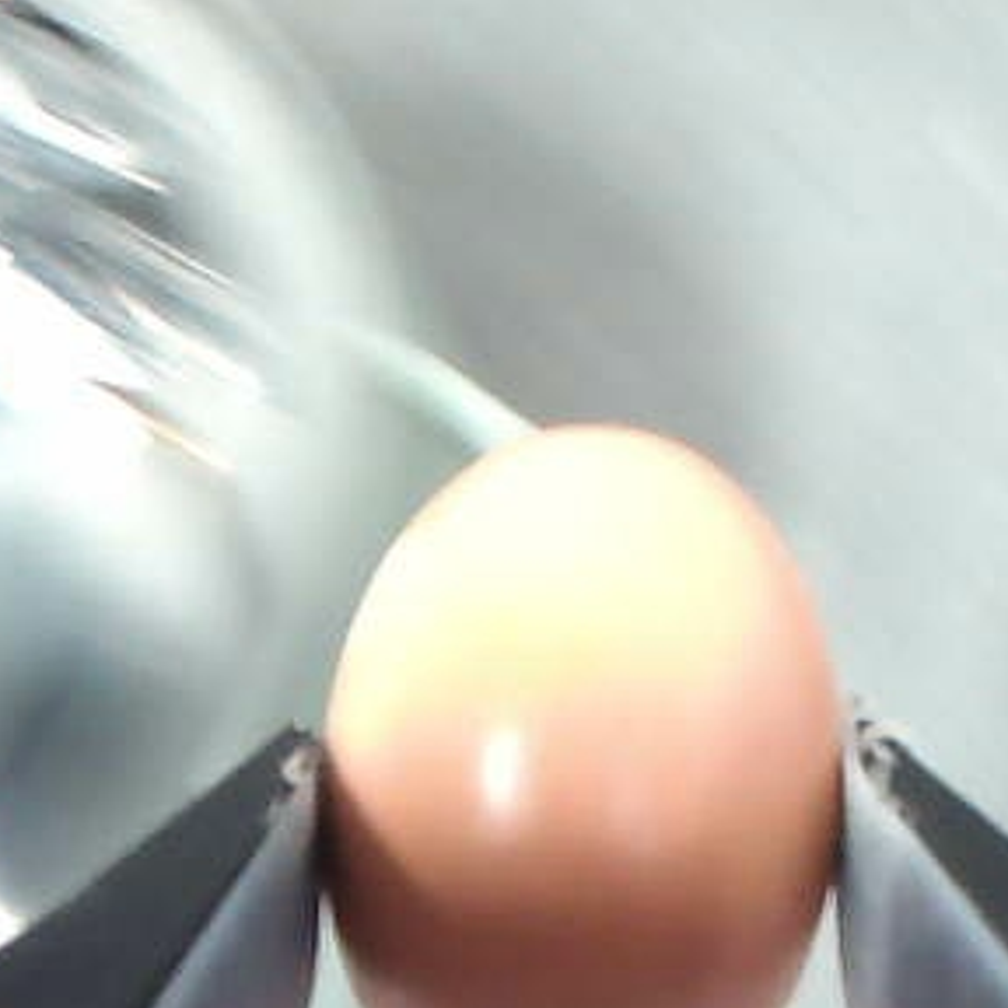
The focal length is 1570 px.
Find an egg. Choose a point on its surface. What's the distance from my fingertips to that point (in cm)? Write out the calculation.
Where the fingertips would meet: pixel (600, 765), depth: about 13.4 cm
Egg: pixel (586, 694), depth: about 11.0 cm
Ahead = object depth - fingertip depth = 11.0 - 13.4 = -2.4 cm
Right of the fingertips: about -0.1 cm
Down from the fingertips: about -1.0 cm
Straight-line distance = sqrt(ahead^2 + right^2 + down^2) = sqrt((-2.4)^2 + (-0.1)^2 + (-1.0)^2) = 2.6 cm
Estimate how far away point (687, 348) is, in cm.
37.5
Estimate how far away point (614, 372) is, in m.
0.38
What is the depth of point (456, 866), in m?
0.11
